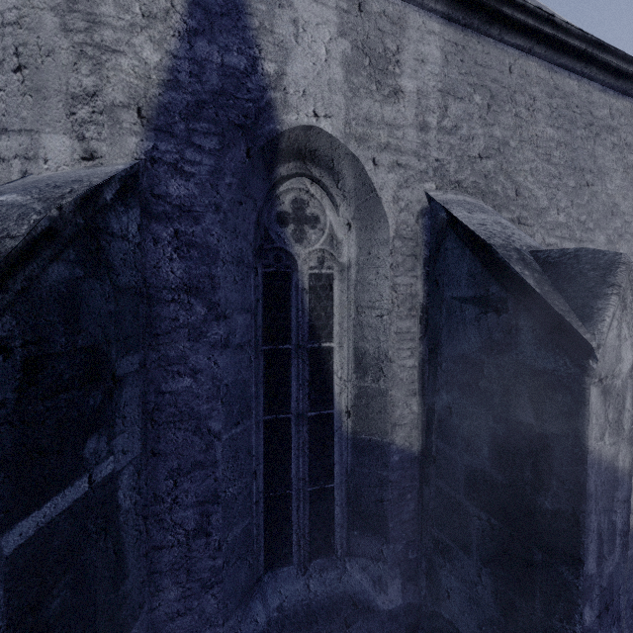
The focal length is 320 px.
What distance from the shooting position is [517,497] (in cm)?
208

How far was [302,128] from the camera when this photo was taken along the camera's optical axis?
7.52ft

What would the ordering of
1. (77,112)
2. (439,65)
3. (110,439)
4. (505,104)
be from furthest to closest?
(505,104) > (439,65) > (77,112) > (110,439)

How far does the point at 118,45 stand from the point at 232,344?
1908 millimetres

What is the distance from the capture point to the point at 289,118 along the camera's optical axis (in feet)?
7.34

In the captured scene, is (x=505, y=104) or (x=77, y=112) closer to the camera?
(x=77, y=112)

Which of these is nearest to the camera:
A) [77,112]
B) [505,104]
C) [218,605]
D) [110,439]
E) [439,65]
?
[110,439]

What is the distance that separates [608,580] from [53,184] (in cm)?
373

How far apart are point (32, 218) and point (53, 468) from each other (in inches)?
40.4

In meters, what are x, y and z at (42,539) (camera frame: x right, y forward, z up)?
(-1.11, 1.28, -0.90)

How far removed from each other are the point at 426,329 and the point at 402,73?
2.11 metres

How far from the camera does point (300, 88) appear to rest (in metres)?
2.25

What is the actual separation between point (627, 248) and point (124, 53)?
5363mm

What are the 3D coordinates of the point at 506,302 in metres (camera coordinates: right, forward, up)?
(1.28, 2.12, 0.10)

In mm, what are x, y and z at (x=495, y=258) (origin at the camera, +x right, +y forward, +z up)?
(1229, 2180, 398)

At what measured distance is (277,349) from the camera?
259 centimetres

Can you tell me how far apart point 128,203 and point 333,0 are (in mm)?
2126

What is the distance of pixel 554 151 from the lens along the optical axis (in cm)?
329

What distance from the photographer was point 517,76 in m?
3.04

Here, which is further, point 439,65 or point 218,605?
point 439,65

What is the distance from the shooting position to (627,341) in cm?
183

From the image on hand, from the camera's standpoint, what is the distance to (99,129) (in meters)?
1.83

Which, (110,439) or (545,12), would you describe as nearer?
(110,439)
